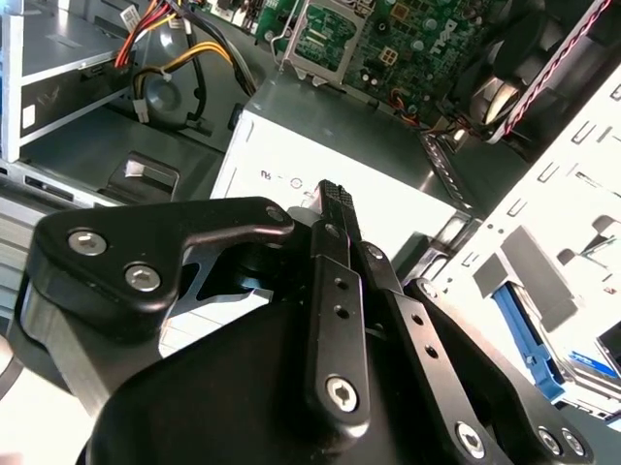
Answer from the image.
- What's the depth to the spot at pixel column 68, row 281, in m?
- 0.066 m
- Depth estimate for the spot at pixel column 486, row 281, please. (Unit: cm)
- 40.4 cm
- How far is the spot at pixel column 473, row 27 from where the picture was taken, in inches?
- 11.3 in
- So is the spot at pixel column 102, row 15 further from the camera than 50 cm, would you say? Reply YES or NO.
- NO
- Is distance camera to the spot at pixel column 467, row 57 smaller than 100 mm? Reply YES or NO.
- NO
